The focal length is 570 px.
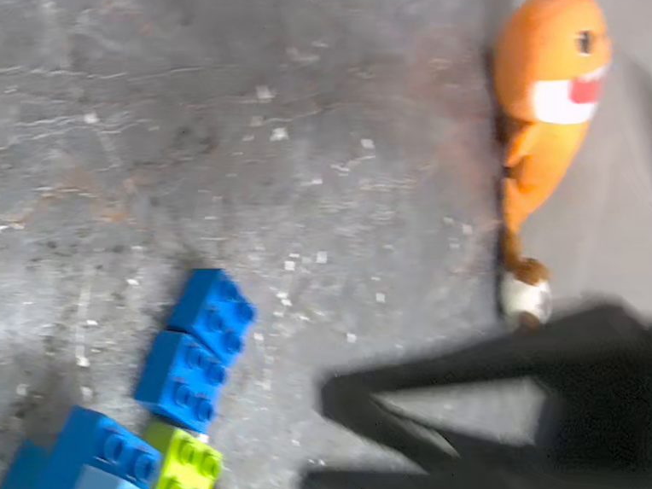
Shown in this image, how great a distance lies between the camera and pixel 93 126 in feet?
0.726

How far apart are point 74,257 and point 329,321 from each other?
0.201m

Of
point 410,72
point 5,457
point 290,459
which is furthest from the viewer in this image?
point 410,72

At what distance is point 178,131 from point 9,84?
0.295 feet

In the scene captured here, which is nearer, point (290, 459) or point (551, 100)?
point (290, 459)

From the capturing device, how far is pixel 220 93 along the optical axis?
0.294 m

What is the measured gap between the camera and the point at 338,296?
1.281 ft

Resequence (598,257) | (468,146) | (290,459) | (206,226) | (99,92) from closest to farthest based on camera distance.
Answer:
1. (99,92)
2. (206,226)
3. (290,459)
4. (468,146)
5. (598,257)

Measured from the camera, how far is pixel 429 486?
137 millimetres

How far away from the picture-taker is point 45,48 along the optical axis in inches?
7.96

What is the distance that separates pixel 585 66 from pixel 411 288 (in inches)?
11.42

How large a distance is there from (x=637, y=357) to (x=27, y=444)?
18.4cm

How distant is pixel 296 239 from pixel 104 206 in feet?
0.477

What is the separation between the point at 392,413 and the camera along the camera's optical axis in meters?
0.175

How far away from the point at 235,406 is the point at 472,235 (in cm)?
37.4

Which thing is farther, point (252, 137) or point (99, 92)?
point (252, 137)

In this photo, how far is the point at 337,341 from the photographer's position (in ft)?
1.274

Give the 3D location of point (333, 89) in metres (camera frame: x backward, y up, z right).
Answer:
(-0.395, 0.095, 0.001)

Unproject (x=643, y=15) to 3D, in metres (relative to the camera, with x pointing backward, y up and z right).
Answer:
(-0.765, 0.235, 0.328)

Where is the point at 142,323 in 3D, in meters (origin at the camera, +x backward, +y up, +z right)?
(-0.241, -0.032, -0.080)

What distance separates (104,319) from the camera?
0.222 meters

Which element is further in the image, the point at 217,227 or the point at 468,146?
the point at 468,146

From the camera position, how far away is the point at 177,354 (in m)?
0.234
